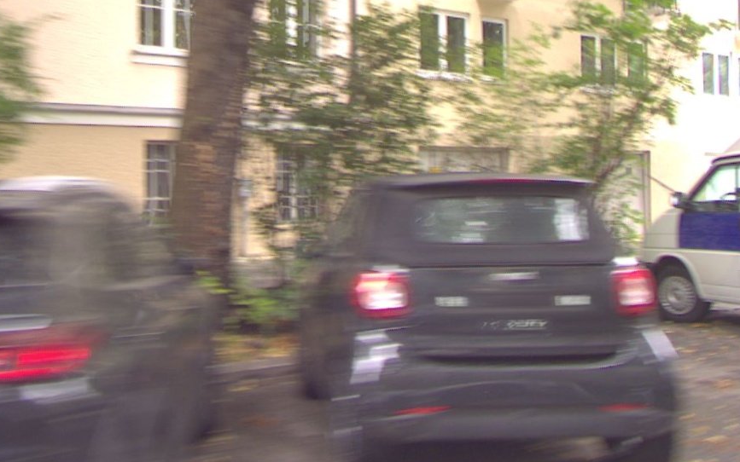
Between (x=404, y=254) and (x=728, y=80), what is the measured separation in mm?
24574

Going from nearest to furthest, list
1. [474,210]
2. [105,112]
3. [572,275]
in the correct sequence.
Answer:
1. [572,275]
2. [474,210]
3. [105,112]

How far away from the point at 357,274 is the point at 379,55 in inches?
239

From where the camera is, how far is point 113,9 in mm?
13011

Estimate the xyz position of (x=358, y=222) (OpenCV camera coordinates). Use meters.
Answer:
(-0.07, -0.04, 4.54)

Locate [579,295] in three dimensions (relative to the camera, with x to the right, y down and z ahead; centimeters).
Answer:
(98, 29, 444)

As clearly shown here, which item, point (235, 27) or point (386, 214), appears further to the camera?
point (235, 27)

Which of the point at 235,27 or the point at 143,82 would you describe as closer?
the point at 235,27

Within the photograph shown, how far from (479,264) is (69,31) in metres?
10.2

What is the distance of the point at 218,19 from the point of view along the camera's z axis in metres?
7.42

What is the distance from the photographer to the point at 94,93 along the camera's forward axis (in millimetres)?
12857

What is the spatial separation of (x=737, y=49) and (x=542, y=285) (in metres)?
25.2

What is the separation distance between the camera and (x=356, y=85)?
9.10m

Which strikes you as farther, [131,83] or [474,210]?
[131,83]

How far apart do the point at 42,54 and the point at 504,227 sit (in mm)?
9825

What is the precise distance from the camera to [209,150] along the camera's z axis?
751cm

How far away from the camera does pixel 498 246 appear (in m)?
4.35

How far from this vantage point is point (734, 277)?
32.0 feet

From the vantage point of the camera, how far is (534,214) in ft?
15.4

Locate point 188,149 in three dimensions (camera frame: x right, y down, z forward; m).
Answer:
(-1.66, -0.71, 7.50)

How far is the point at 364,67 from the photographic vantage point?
8.61m

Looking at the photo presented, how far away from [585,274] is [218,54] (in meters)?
4.20

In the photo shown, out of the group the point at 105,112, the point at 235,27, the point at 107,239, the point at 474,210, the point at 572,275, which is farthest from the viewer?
the point at 105,112
